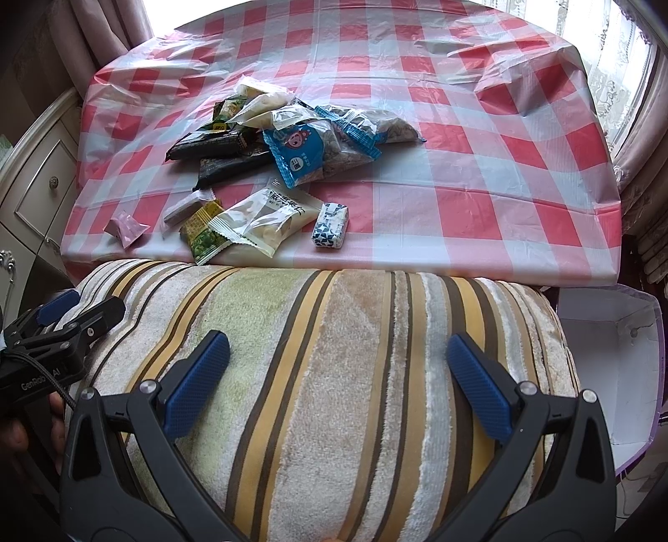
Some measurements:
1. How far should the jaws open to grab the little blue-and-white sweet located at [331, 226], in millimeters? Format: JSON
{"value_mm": 23}
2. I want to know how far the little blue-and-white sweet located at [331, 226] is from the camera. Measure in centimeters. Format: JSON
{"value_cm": 18.3}
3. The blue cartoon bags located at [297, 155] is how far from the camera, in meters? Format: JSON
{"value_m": 0.195}
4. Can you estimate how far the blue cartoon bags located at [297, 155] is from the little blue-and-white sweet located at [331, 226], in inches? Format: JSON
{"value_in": 2.7}
